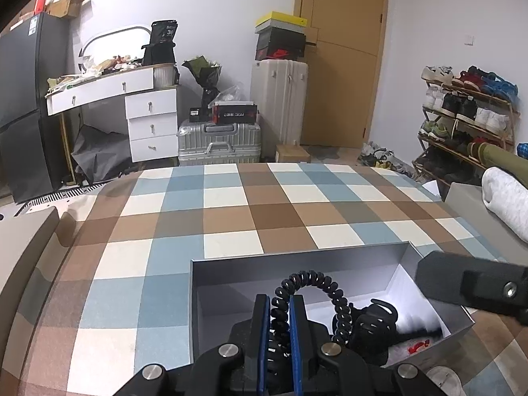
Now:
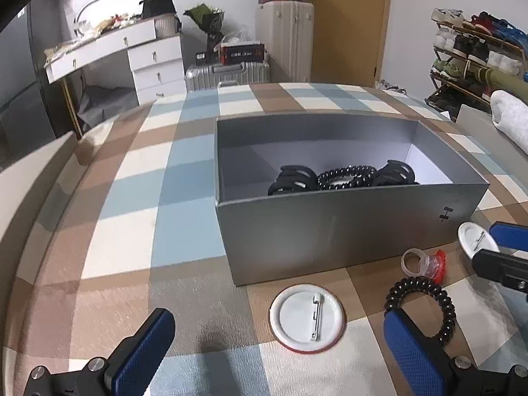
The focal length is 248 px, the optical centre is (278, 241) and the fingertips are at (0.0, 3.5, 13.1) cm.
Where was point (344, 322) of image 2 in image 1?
out of view
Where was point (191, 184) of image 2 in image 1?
[168, 304]
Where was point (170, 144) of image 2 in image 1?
[150, 242]
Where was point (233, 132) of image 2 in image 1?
[209, 271]
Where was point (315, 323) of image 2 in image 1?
out of view
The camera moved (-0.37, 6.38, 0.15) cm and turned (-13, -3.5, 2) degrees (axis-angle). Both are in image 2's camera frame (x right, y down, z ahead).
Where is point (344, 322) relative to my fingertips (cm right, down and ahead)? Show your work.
Same point in image 1: out of view, so can't triangulate
Estimated depth: about 13.1 cm
Right of the camera: about 3.7 cm
Down from the camera: about 4.5 cm
Offset = (right, down, depth) - fingertips = (3.7, 4.5, 13.1) - (0.0, 3.5, 13.1) = (3.7, 1.0, 0.0) cm
Between the fingers? maybe
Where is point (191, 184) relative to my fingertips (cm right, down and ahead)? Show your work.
Same point in image 1: (168, 304)
Lens distortion: too large to triangulate
Estimated depth: about 20.9 cm
Right of the camera: about -7.9 cm
Down from the camera: about -5.2 cm
Offset = (right, down, depth) - fingertips = (-7.9, -5.2, 20.9) - (0.0, 3.5, 13.1) = (-7.9, -8.7, 7.8) cm
Between the fingers? no
